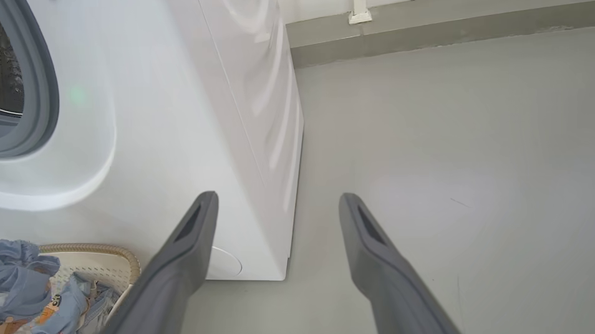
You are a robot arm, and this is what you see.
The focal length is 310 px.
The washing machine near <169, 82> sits 23.2 centimeters from the camera.
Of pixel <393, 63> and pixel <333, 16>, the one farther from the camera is pixel <333, 16>.
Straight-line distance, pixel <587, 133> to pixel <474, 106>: 19.0 centimeters.
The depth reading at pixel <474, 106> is 68.6 centimeters.
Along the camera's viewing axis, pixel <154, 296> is 6.3 centimeters out.
